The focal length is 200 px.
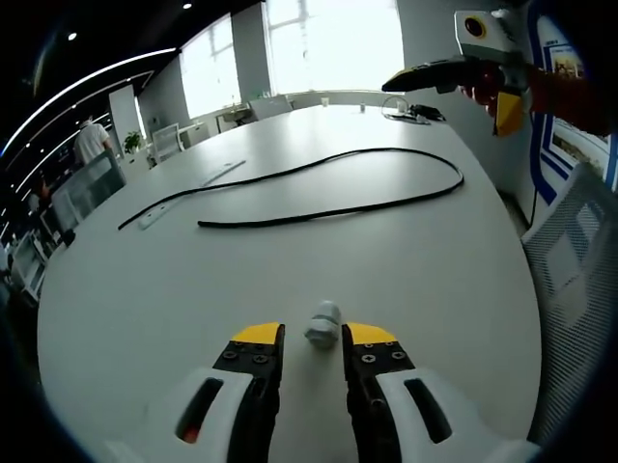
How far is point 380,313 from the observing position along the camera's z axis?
0.15 metres

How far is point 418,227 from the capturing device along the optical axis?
22.4cm

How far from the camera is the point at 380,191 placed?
0.967 feet

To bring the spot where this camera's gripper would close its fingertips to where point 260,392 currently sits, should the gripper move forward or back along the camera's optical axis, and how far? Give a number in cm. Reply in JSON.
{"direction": "back", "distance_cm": 5.9}

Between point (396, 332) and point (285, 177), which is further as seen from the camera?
point (285, 177)

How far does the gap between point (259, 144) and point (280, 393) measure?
0.65 m

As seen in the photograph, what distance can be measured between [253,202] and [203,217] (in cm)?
8.4

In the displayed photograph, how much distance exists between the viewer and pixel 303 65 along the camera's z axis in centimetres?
200.5

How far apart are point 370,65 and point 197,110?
369.8 cm

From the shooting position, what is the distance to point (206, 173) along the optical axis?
17.62 inches

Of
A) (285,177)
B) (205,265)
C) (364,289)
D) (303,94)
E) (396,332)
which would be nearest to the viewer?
(396,332)

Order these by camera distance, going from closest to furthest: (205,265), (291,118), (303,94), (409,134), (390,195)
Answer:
(205,265) < (390,195) < (409,134) < (291,118) < (303,94)

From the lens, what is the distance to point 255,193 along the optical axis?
32.4cm

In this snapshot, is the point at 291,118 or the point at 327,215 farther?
the point at 291,118

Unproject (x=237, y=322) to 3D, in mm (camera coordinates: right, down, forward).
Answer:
(-63, 75, 152)

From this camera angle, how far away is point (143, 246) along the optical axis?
24.3cm

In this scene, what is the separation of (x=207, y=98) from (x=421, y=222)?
4554 millimetres

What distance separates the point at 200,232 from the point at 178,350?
0.17 m

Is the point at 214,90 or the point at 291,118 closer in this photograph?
the point at 291,118

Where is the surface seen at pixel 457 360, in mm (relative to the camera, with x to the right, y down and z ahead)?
(110, 96, 104)

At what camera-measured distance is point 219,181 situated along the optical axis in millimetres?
389

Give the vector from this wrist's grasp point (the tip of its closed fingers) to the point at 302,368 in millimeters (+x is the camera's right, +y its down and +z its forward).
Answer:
(-10, 37, 5)

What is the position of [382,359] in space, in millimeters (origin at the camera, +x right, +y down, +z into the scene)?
(29, 52, 69)

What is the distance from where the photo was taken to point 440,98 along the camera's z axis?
143.0 cm

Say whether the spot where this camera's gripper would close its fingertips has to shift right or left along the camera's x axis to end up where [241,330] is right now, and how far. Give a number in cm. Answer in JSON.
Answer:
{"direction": "left", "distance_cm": 6.1}

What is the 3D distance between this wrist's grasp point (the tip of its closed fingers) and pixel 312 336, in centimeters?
1.4

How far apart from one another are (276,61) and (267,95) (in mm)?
565
